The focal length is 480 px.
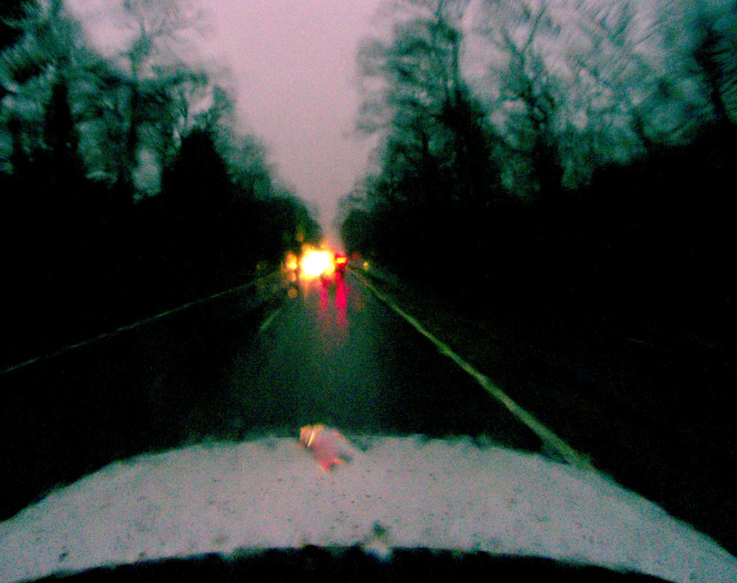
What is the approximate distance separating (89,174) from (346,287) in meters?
15.5

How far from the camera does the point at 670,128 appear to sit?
15145 mm

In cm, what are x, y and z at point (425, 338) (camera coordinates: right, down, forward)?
(104, 85, 907)

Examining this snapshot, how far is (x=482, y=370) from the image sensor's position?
6.76 metres

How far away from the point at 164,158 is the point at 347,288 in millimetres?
13681

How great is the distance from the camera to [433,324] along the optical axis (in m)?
10.9

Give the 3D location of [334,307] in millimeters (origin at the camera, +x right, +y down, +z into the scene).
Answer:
(-2102, 995, 30063)

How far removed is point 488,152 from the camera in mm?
26695

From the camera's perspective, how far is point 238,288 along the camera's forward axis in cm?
2438

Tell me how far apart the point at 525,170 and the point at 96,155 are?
24.0 meters

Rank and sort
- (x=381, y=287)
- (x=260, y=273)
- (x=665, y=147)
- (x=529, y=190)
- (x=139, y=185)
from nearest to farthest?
1. (x=665, y=147)
2. (x=381, y=287)
3. (x=529, y=190)
4. (x=139, y=185)
5. (x=260, y=273)

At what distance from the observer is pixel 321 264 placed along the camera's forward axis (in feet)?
98.2

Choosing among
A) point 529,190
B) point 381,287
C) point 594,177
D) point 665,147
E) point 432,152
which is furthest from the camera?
point 432,152

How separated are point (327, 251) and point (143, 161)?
12.5 m

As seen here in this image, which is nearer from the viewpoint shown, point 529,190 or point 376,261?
point 529,190

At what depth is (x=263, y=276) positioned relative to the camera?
37.3 metres

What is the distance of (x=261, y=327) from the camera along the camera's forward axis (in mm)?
10201

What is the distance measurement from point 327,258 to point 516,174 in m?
12.2

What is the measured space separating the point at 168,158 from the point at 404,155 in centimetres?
2272

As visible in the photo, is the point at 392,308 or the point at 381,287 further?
the point at 381,287

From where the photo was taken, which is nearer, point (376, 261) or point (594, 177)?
point (594, 177)

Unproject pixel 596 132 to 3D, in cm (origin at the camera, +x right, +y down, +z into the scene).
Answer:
(791, -549, 1716)

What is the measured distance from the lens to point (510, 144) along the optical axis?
25.1 meters
